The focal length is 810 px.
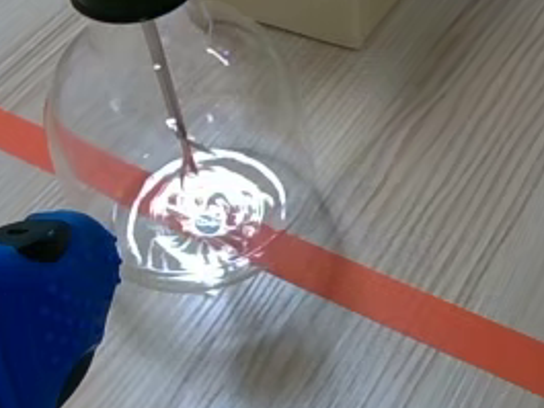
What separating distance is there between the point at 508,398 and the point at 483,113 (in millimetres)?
140

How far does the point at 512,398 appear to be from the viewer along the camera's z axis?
0.891 feet

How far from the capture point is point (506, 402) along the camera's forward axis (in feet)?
0.891

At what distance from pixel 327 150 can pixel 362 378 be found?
11.3 cm

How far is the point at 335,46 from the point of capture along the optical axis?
405 millimetres

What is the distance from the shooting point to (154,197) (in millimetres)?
284

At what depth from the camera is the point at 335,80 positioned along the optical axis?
388 millimetres

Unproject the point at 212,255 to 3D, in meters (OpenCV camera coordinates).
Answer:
(-0.021, 0.019, 0.308)

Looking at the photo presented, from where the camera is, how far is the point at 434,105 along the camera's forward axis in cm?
36.7

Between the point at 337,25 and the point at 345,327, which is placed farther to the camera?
the point at 337,25

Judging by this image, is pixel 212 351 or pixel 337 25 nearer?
pixel 212 351

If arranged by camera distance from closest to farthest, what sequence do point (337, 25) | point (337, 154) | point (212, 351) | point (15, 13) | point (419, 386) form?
point (419, 386) < point (212, 351) < point (337, 154) < point (337, 25) < point (15, 13)

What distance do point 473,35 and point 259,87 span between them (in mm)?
157

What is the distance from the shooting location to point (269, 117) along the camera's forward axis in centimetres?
28.8

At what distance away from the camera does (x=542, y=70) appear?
0.370 meters

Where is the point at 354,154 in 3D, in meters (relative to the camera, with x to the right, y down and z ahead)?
(0.037, -0.022, 0.355)

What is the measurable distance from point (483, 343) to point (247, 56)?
0.132m

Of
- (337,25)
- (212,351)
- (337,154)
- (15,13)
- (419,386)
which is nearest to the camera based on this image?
(419,386)

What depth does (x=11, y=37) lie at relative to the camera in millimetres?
447

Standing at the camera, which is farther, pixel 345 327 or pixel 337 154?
pixel 337 154

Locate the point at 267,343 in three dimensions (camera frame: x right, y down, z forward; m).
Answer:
(-0.001, 0.052, 0.303)

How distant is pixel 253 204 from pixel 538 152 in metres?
0.129
